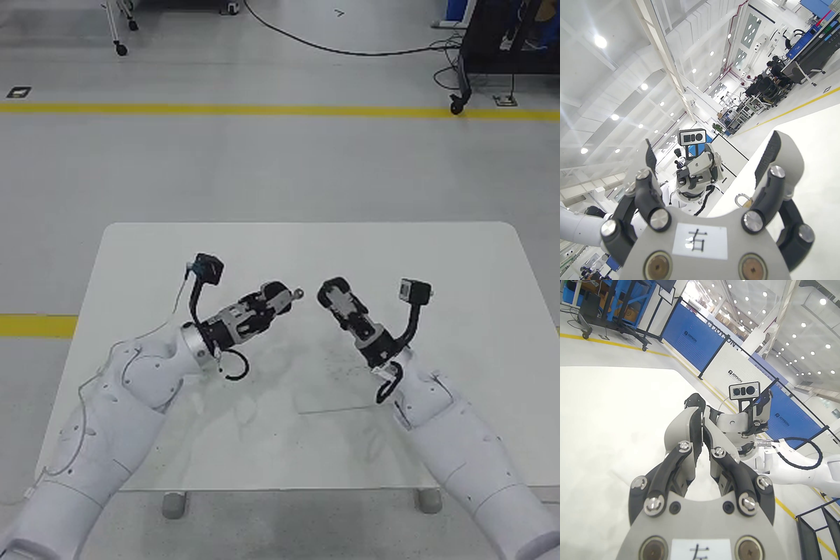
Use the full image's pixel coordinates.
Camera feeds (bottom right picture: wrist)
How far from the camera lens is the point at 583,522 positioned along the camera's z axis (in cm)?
15.9

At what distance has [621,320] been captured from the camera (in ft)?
6.554

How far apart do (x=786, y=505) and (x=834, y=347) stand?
5256mm

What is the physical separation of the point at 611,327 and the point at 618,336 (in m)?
0.204

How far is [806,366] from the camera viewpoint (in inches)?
211.45

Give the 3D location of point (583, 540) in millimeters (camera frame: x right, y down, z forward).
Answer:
(-150, 154, 147)

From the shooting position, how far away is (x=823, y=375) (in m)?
5.026

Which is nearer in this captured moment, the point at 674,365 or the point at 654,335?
the point at 674,365

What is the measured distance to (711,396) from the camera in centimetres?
288.3

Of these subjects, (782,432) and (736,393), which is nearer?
(736,393)

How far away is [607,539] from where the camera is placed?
0.533ft

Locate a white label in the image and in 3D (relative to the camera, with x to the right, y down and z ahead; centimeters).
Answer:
(701,549), at (0.0, 5.3, 4.9)

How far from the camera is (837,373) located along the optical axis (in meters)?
4.410

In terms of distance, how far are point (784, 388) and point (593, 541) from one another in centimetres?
317.8

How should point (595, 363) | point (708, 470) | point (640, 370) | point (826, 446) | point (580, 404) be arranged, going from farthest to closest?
point (826, 446), point (595, 363), point (640, 370), point (708, 470), point (580, 404)

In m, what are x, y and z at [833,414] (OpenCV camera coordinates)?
(5.566, -0.226, 4.750)

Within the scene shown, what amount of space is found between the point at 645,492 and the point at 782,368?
24.713ft

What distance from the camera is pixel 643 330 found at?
2.705 m
